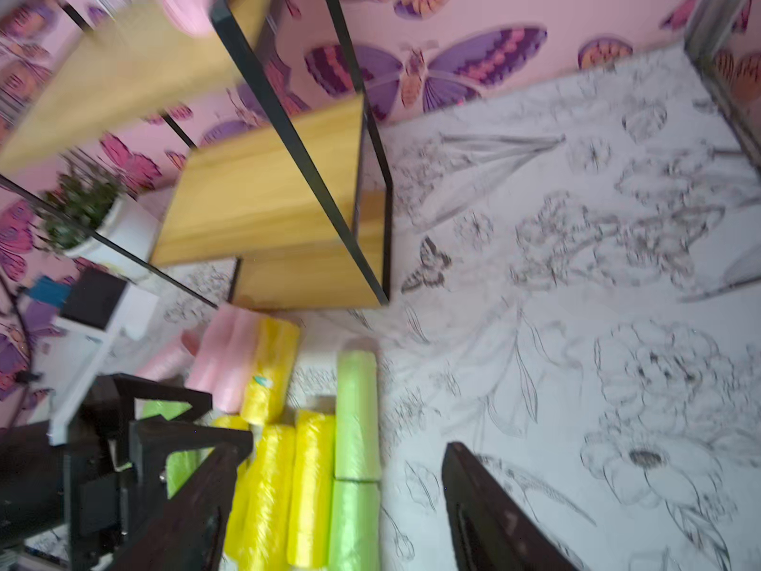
How far in front of the tool tip does the pink roll at pixel (236, 367) sit along the approach axis, ignoring sideways offset?
A: 103.5 cm
B: 30.1 cm
C: 191.9 cm
D: 55.9 cm
Answer: B
Test item: indicate whether the yellow roll at pixel (315, 427) is located left or right of the gripper.
A: right
B: left
Answer: B
Can you tell how far the yellow roll at pixel (315, 427) is from the camera?
A: 66.3 cm
B: 196.8 cm
C: 38.5 cm
D: 114.2 cm
Answer: C
right of the claw: the green roll at pixel (356, 363)?
A: No
B: Yes
Answer: B
